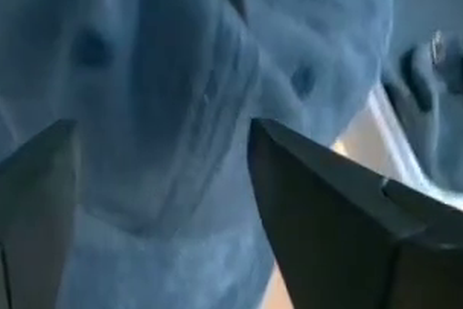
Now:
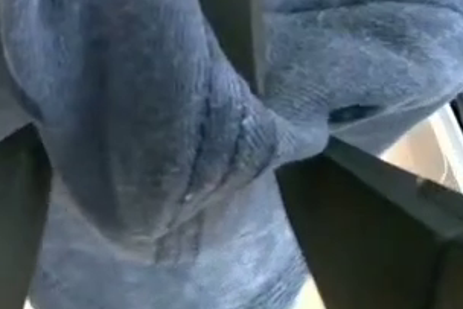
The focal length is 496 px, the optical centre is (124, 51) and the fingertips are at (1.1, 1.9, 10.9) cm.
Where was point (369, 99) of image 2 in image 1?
[308, 62]
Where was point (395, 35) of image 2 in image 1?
[321, 25]
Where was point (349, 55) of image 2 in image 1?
[295, 33]
